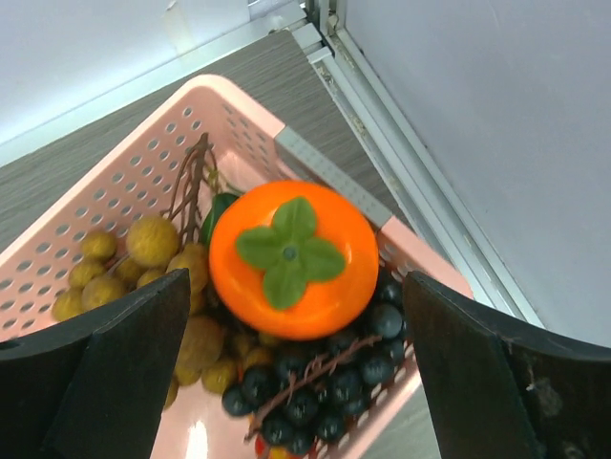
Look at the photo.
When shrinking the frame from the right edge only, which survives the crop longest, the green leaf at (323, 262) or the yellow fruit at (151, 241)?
the yellow fruit

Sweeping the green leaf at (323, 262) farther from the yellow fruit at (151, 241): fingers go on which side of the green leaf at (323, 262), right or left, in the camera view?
left

